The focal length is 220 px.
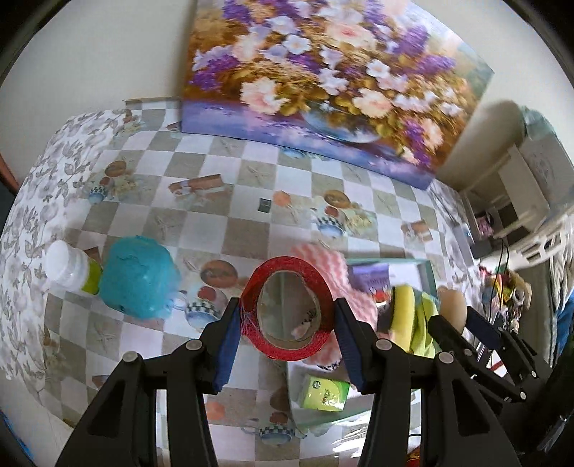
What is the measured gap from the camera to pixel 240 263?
12.14 inches

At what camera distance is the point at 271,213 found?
0.349 metres

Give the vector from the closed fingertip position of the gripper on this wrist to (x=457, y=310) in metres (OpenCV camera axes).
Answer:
(0.141, 0.017, 0.005)

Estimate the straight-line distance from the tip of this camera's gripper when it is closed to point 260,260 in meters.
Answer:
0.190

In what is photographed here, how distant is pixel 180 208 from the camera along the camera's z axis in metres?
0.317

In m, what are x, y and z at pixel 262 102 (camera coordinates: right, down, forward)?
(-0.042, -0.260, 0.337)

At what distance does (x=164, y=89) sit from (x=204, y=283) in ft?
1.348

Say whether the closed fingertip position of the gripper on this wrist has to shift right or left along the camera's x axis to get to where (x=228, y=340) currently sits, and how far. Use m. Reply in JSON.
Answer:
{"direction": "left", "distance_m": 0.023}

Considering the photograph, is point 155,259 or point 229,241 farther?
point 229,241

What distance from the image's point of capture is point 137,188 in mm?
309

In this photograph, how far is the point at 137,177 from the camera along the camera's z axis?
31.6 centimetres

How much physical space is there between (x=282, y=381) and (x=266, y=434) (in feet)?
0.292

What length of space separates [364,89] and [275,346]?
0.419 meters

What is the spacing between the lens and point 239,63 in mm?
273

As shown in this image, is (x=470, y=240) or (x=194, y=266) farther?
(x=470, y=240)

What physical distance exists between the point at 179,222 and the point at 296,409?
0.321m

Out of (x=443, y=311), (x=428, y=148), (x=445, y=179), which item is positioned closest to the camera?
(x=443, y=311)

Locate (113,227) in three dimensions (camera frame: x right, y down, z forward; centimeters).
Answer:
(-27.9, -3.1, 27.5)

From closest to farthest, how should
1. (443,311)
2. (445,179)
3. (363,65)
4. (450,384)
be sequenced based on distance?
(450,384) → (443,311) → (363,65) → (445,179)

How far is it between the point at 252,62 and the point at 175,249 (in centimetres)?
33.2

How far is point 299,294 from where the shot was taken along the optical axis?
0.285 meters

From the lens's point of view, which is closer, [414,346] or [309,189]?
[414,346]

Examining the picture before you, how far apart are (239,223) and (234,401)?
25.8cm

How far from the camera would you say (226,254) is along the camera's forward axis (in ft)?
1.012

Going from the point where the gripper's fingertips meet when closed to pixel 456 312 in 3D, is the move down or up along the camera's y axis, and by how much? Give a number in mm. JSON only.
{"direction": "down", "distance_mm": 19}

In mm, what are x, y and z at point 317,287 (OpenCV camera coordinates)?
(17, 23, 120)

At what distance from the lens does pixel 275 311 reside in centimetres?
29.0
